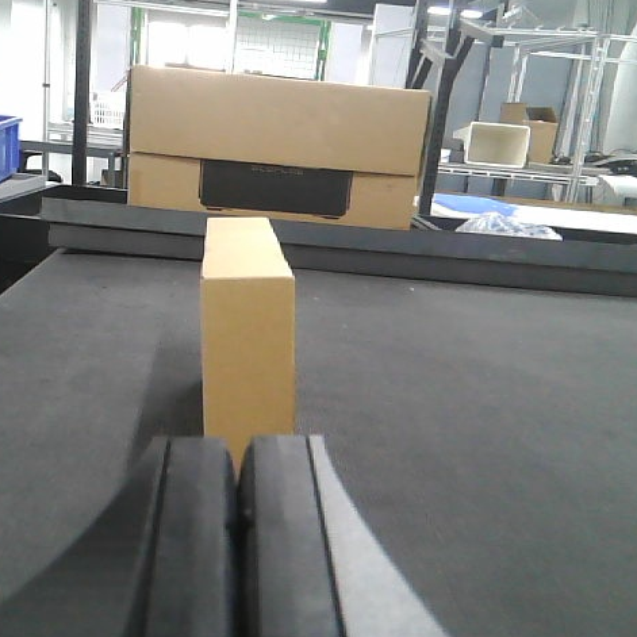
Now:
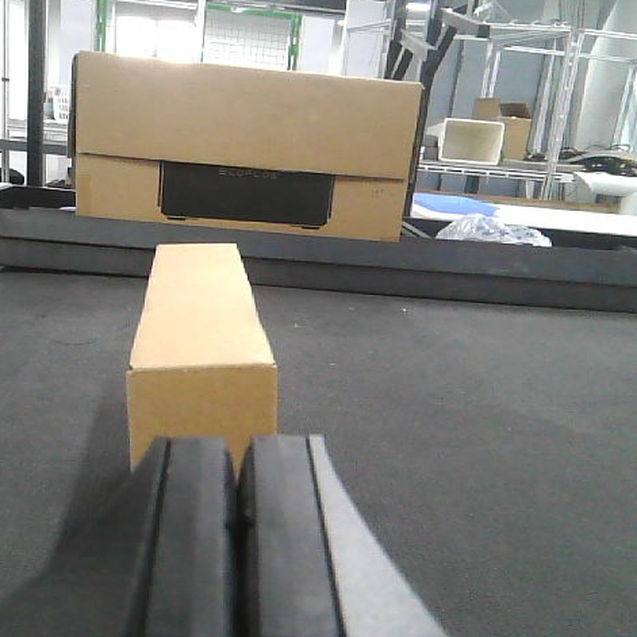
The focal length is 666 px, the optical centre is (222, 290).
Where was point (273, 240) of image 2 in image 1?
[299, 228]
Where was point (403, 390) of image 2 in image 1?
[405, 346]
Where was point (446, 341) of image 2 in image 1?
[447, 313]
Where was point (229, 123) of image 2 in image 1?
[261, 126]
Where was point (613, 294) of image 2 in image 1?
[603, 279]
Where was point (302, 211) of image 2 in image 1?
[323, 203]
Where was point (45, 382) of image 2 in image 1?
[113, 332]
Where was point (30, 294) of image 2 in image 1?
[91, 271]
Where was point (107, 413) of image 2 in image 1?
[164, 354]
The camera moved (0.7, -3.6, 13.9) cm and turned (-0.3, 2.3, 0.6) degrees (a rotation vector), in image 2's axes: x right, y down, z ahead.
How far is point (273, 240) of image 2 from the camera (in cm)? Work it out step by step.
Same point in image 1: (299, 228)
Lens distortion: small
Corrected for the turn = (299, 228) rotated by (0.3, -2.3, -0.6) degrees = (271, 224)
Disparity in y = 224 - 240 = -16 px
Pixels from centre = 224 - 290 = -66 px
Depth = (focal length * move down - pixels from centre * move ahead) / disparity = (666 * (-3.6) - (-66) * 13.9) / (-16) = (-2397.6 - (-917.4)) / (-16) = -1480.2 / (-16) = 92.5 cm
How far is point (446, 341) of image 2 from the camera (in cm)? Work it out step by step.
Same point in image 1: (447, 313)
Lens distortion: small
Corrected for the turn = (447, 313) rotated by (0.3, -2.3, -0.6) degrees = (418, 307)
Disparity in y = 307 - 341 = -34 px
Pixels from centre = 307 - 290 = 17 px
Depth = (focal length * move down - pixels from centre * move ahead) / disparity = (666 * (-3.6) - 17 * 13.9) / (-34) = (-2397.6 - 236.3) / (-34) = -2633.9 / (-34) = 77.5 cm
